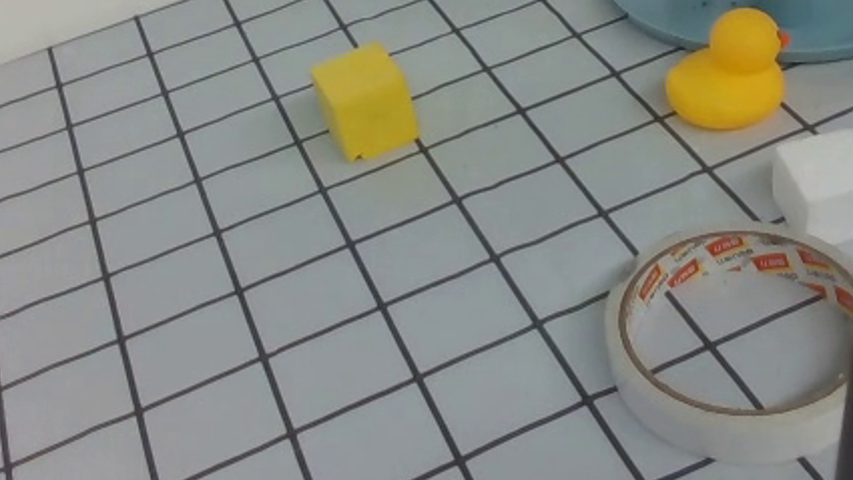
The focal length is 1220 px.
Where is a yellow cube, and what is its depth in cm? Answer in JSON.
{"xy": [364, 97], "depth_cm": 52.5}
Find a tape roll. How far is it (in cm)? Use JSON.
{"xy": [787, 430], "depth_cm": 37.8}
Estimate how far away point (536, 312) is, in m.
0.453
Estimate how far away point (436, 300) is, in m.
0.467
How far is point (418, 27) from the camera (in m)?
0.624
